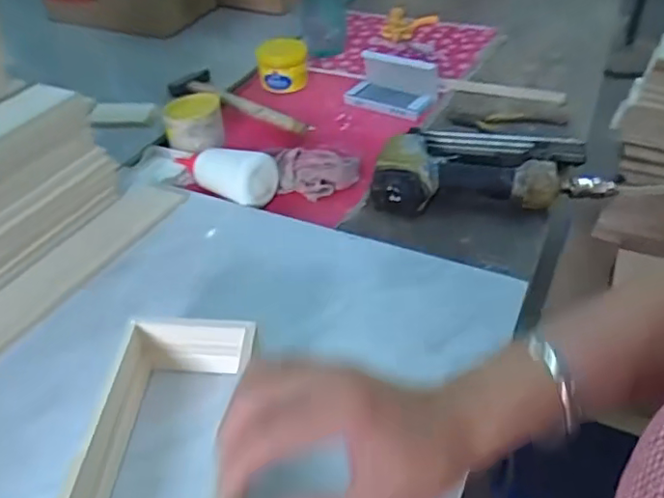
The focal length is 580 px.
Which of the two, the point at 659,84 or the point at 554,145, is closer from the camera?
the point at 554,145

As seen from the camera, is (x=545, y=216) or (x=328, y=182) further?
(x=328, y=182)

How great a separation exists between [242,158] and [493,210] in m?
0.291

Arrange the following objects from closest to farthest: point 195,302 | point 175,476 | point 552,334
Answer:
point 552,334 < point 175,476 < point 195,302

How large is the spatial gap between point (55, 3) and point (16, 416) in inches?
43.49

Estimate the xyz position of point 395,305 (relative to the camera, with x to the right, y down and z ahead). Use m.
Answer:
(0.059, 0.052, 0.535)

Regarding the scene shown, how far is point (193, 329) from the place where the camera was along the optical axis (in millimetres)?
444

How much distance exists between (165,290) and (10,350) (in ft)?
0.464

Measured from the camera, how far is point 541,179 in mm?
599

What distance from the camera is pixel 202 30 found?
3.718 feet

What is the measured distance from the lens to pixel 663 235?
976 millimetres

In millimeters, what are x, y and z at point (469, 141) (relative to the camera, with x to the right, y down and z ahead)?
(171, -134, 717)

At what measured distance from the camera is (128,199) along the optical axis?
2.229ft

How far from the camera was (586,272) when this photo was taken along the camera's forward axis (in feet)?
3.355

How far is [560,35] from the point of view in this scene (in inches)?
42.12

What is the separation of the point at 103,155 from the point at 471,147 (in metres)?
0.430

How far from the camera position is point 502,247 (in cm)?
58.9

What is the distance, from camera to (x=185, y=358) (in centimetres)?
46.5

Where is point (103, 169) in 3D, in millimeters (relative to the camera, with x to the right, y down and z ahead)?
(-255, -89, 644)

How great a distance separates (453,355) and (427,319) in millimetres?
40

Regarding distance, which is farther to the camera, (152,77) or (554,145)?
(152,77)

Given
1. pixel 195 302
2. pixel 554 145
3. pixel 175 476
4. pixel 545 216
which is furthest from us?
pixel 554 145

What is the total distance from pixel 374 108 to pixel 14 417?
0.613 meters
